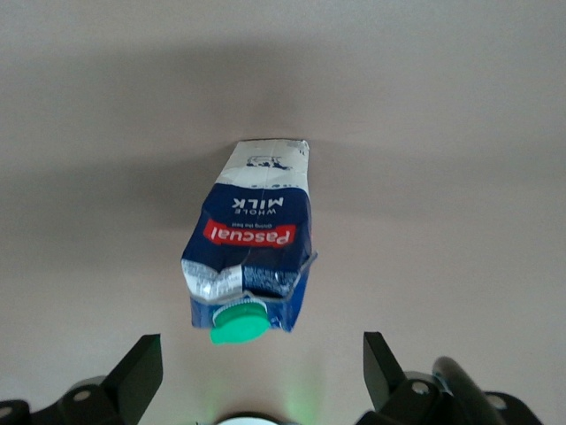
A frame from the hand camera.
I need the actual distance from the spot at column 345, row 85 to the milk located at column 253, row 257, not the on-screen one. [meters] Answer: 0.212 m.
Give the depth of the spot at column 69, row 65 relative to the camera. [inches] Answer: 12.5 in.
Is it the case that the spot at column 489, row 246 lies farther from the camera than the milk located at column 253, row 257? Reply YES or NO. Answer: YES.
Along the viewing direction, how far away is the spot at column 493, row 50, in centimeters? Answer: 30.5 cm.
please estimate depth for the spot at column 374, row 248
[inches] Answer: 16.4 in.
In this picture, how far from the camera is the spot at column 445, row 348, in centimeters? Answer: 50.5 cm.
